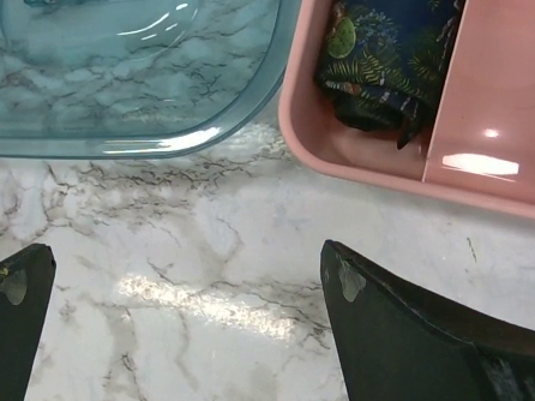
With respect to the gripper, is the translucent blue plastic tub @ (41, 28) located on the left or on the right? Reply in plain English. Left!
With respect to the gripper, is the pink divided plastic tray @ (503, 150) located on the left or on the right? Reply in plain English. Right!
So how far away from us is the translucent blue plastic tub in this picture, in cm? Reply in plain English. Around 36.6 centimeters.
